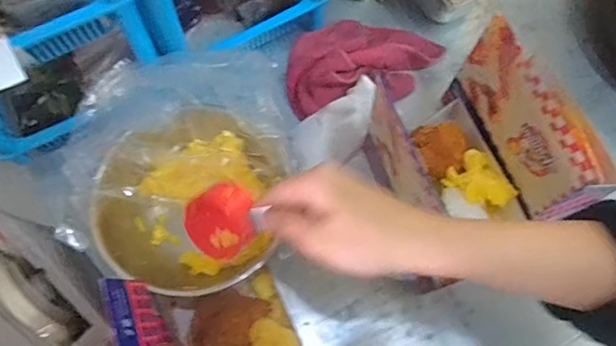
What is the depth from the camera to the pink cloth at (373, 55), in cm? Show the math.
Opposite edges: (285, 79), (445, 49)
True span across the line of sight ~ 19.4 cm
Span in pixels = sqrt((445 - 285)**2 + (79 - 49)**2) = 163 px
Focal length ~ 510 px
Distance from the camera = focal length * true span / span in pixels = 510 * 19.4 / 163 = 60.7 cm
